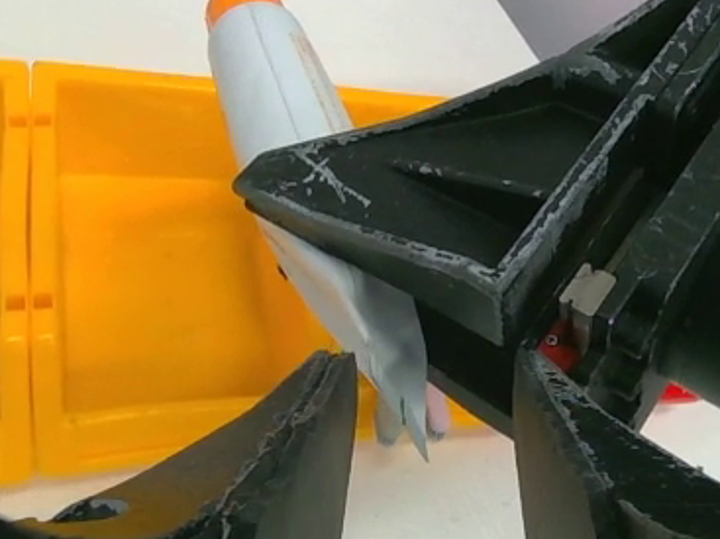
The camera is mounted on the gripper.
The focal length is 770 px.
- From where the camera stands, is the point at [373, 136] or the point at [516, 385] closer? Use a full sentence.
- Weighing the point at [373, 136] against the point at [516, 385] for camera distance, the nearer is the point at [516, 385].
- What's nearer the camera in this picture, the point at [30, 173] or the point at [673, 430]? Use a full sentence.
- From the camera's viewpoint, the closer of the point at [30, 173] and the point at [673, 430] is the point at [30, 173].
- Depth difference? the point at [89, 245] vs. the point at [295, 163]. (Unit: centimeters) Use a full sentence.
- From the camera, the point at [89, 245] is more distant than the point at [295, 163] by 22.6 cm.
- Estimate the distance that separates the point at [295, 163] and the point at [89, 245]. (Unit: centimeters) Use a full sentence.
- Between the point at [295, 163] and the point at [89, 245], the distance is 25.8 cm.
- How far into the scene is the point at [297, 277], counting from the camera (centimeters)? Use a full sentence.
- From the look of it, the point at [297, 277] is 19.5 cm from the camera.
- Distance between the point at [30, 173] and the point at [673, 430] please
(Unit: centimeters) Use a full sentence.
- Taking depth into account, the point at [30, 173] and the point at [673, 430] are 38.4 cm apart.
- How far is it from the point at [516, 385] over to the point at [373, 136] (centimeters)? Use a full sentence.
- The point at [516, 385] and the point at [373, 136] are 7.2 cm apart.
